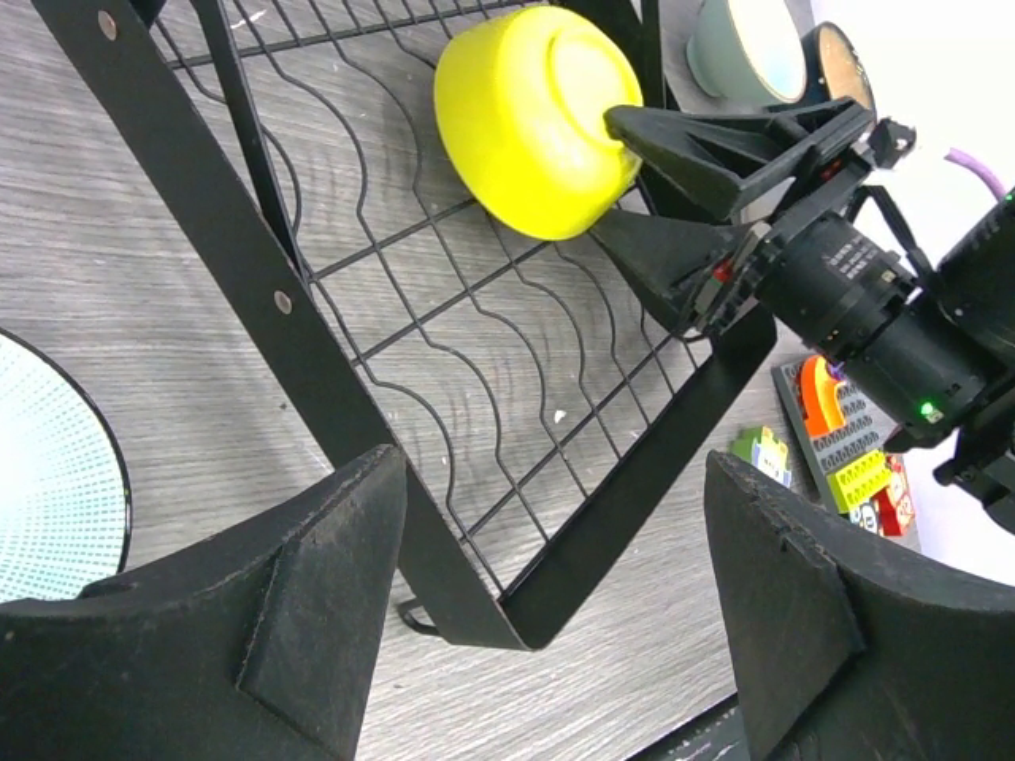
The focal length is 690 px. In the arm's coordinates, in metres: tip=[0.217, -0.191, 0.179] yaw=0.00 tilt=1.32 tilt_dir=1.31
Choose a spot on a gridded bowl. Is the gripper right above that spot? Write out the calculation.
Gridded bowl: pixel (11, 484)
Spot straight below the gripper: (250, 533)
Gap right in the image ≈ -0.080 m
Gap up in the image ≈ 0.002 m
Image right, in the arm's axes = (cos(yaw), sin(yaw)) = (cos(0.00), sin(0.00)) = (1.000, 0.000)
Image up, in the arm's axes = (-sin(yaw), cos(yaw)) = (0.000, 1.000)
Move = gap right × image right + gap up × image up = -0.080 × (1.000, 0.000) + 0.002 × (0.000, 1.000) = (-0.080, 0.002) m
New position = tip + move = (0.217, -0.191) + (-0.080, 0.002) = (0.137, -0.189) m
Distance to move = √((-0.080)² + 0.002²) = 0.080 m
Lined up (within 0.02 m)? 0.080 ≥ 0.02, so no
